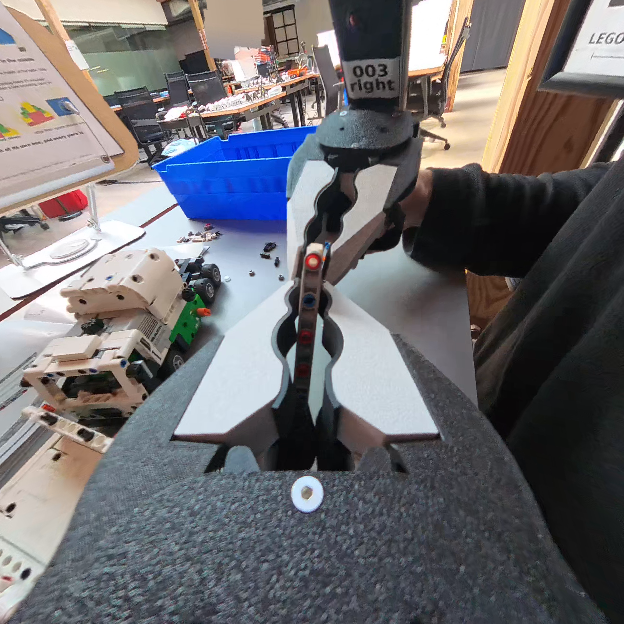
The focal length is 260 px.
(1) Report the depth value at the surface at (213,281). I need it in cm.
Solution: roughly 33.5 cm
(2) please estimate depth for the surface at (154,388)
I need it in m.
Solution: roughly 0.207 m
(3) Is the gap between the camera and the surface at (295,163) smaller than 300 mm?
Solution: yes
